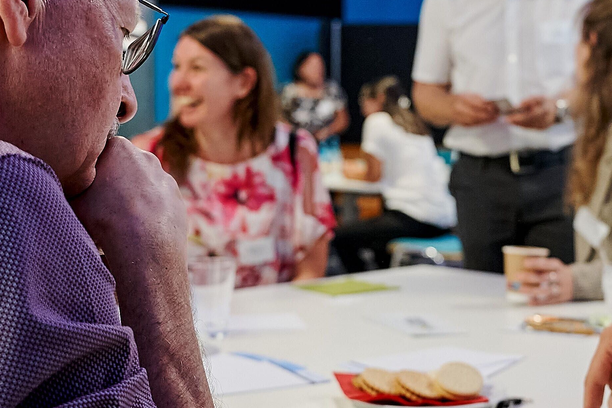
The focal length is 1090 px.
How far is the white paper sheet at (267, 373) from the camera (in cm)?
175.3
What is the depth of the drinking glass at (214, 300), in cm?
197.9
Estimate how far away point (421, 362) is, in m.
1.833
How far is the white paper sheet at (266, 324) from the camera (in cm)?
218.9
